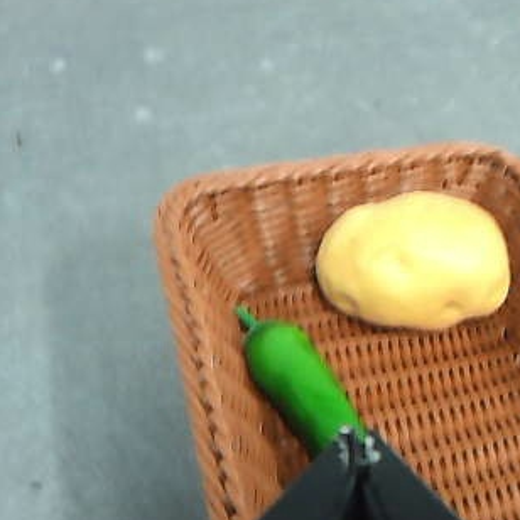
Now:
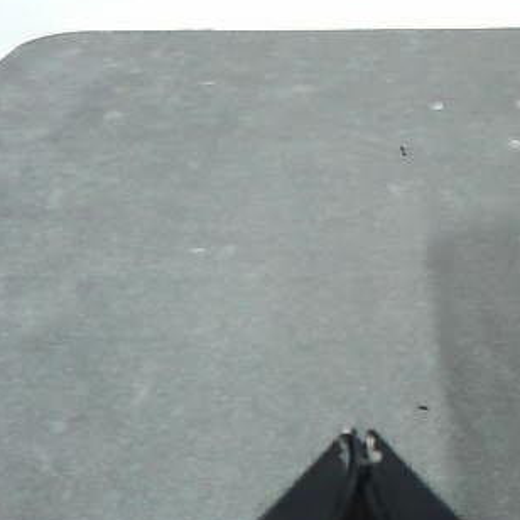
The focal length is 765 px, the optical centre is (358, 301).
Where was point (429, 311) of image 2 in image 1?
[45, 363]
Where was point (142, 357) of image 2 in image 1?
out of view
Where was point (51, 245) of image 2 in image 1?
out of view
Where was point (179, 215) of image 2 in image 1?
out of view
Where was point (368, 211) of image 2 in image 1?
out of view
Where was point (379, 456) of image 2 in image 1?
on the gripper
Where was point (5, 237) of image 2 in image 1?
out of view
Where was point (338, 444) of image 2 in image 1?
on the gripper
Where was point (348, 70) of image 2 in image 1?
out of view
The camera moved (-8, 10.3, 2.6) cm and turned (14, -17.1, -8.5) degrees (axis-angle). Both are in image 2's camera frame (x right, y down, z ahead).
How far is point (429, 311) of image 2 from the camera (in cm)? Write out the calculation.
Same point in image 1: (45, 363)
Lens distortion: small
Without the rotation = (45, 363) rotated by (-14, 17.1, 8.5) degrees = (263, 517)
Parallax in y = 517 − 311 = 206 px
Pixels from centre = 517 − 301 = 216 px
Depth = (focal length × move down − pixels from centre × move ahead) / parallax = (765 × 10.3 − 216 × 2.6) / 206 = (7879.5 − 561.6) / 206 = 7317.9 / 206 = 35.5 cm
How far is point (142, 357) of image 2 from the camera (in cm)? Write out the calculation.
Same point in image 1: out of view, so can't triangulate
Depth ≈ 32.8 cm
